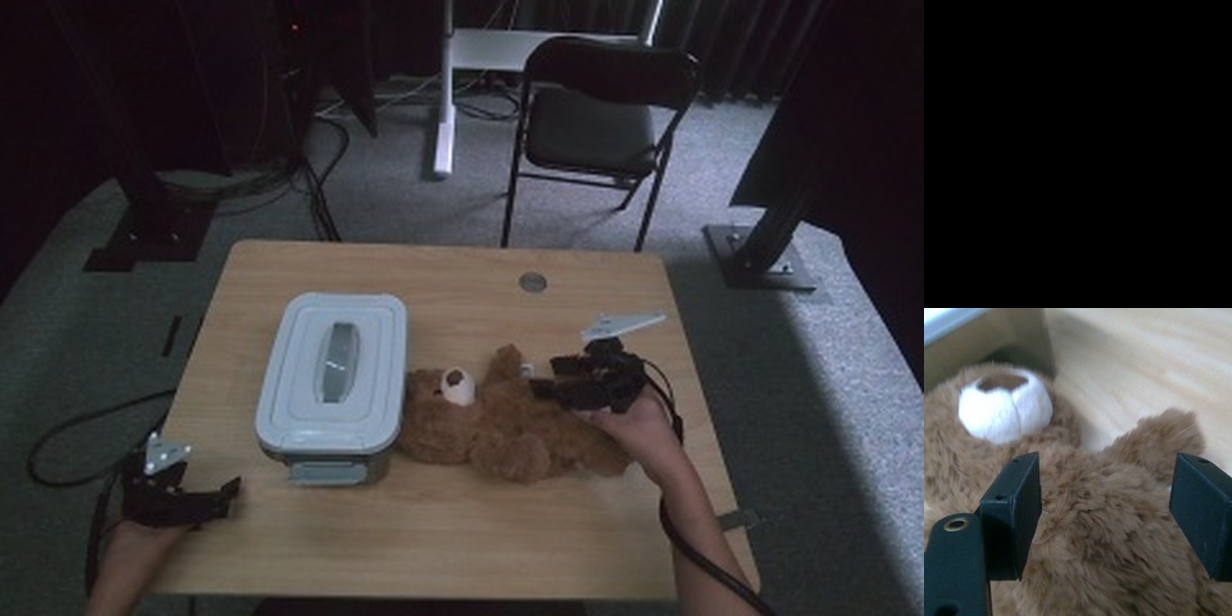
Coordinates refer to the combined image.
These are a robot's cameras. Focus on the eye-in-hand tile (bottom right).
- Report the depth value at the spot at <1008, 394>. I need it in cm. Leave out the unit.
= 19.6
- Range to the brown torso at <1109, 526>? I need it in cm. Leave out the unit.
= 16.2
- Depth reading at the white muzzle at <1006, 406>? I need it in cm. Leave out the unit.
= 19.3
- Estimate the camera's range to the spot at <1161, 584>. I need it in cm. Leave out the unit.
= 14.8
- Checking: how far is the spot at <1154, 574> from my camera right now? I need it in cm. Leave out the unit.
= 15.0
- I want to know how far the spot at <946, 533> is from the camera. I need it in cm. Leave out the unit.
= 6.4
- Depth estimate for the spot at <1017, 515>, please. I need it in cm. Leave out the unit.
= 7.4
